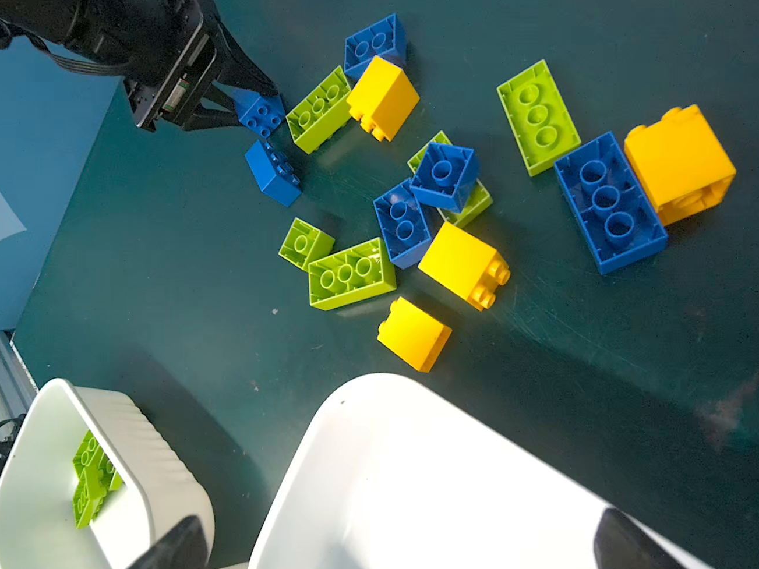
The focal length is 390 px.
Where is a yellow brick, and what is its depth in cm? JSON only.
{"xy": [682, 165], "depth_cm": 18.4}
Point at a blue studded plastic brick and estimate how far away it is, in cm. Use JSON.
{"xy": [624, 232], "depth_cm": 21.0}
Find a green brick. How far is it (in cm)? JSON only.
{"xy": [542, 126], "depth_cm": 24.2}
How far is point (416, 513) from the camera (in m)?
0.240
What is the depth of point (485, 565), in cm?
21.7
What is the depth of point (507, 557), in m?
0.213
